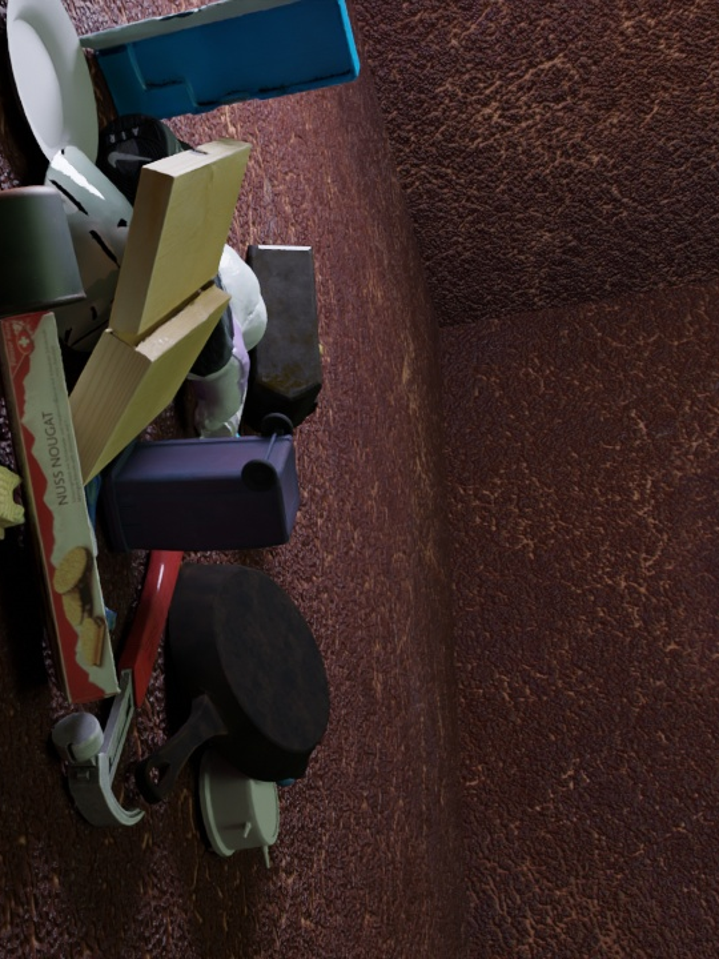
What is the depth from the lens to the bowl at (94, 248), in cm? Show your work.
Opposite edges: (73, 146), (88, 352)
Physical size across the view ≈ 17.5 cm
Apparent size = √((88 - 73)² + (352 - 146)²) = 207 px
Focal length ≈ 1220 px
Distance = focal length × physical size / apparent size = 1220 × 17.5 / 207 = 103.1 cm
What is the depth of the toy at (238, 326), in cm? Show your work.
Opposite edges: (247, 264), (202, 438)
Physical size across the view ≈ 19.3 cm
Apparent size = √((247 - 202)² + (438 - 264)²) = 180 px
Distance = focal length × physical size / apparent size = 1220 × 19.3 / 180 = 130.8 cm
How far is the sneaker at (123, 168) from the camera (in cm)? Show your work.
Opposite edges: (117, 116), (227, 363)
Physical size across the view ≈ 26.5 cm
Apparent size = √((227 - 117)² + (363 - 116)²) = 270 px
Distance = focal length × physical size / apparent size = 1220 × 26.5 / 270 = 119.7 cm
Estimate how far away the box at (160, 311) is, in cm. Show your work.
Opposite edges: (202, 144), (94, 476)
Physical size across the view ≈ 28.7 cm
Apparent size = √((202 - 94)² + (476 - 144)²) = 349 px
Distance = focal length × physical size / apparent size = 1220 × 28.7 / 349 = 100.3 cm
